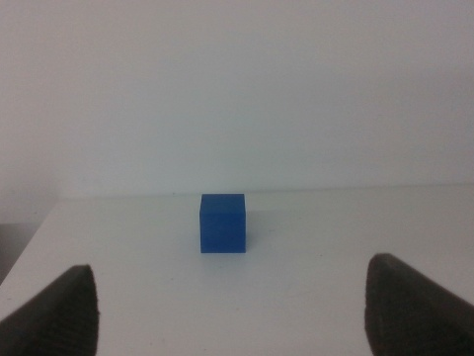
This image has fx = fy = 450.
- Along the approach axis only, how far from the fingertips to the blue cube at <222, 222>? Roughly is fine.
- ~337 millimetres
